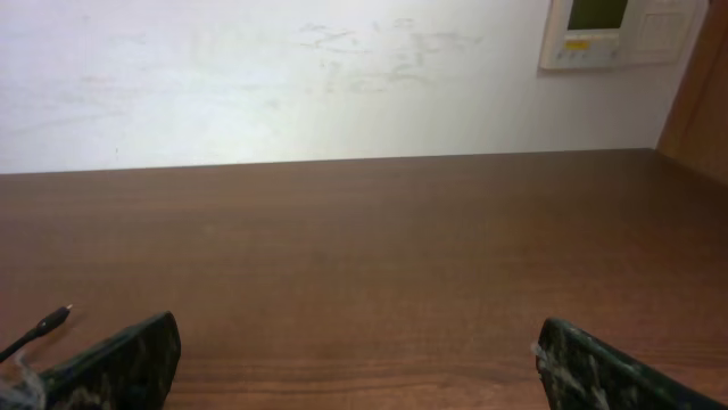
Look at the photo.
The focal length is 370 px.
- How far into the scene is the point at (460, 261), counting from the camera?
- I'd estimate 38.9 cm.
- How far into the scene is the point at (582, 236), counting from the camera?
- I'd estimate 42.1 cm.
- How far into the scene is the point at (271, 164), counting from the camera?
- I'd estimate 62.0 cm.
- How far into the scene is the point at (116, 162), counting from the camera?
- I'd estimate 61.1 cm.
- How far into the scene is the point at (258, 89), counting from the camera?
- I'd estimate 56.5 cm.
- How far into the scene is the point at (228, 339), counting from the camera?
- I'd estimate 30.7 cm.
